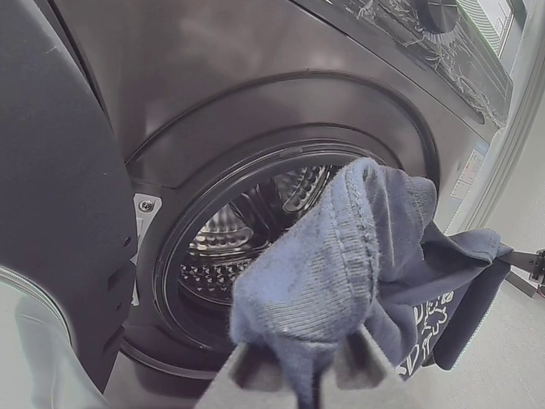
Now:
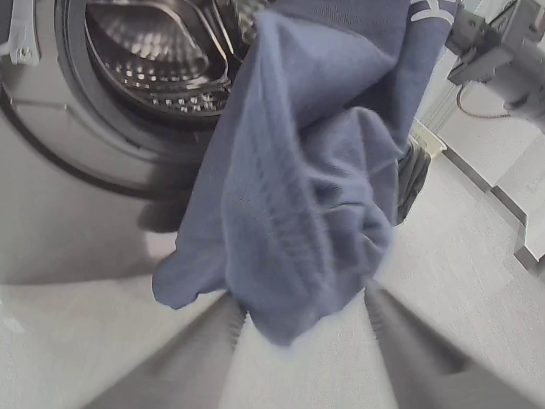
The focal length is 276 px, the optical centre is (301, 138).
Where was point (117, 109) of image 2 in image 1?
[197, 325]
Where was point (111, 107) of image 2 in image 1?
[192, 324]
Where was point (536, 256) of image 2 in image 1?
out of view
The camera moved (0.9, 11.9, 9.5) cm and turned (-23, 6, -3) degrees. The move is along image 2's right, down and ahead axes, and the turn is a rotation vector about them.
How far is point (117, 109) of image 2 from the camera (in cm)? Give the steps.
Match in image 1: (197, 325)
Lens distortion: too large to triangulate
Estimated depth ≈ 23.0 cm
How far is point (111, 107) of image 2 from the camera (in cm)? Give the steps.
Match in image 1: (192, 324)
Lens distortion: too large to triangulate
Estimated depth ≈ 22.4 cm
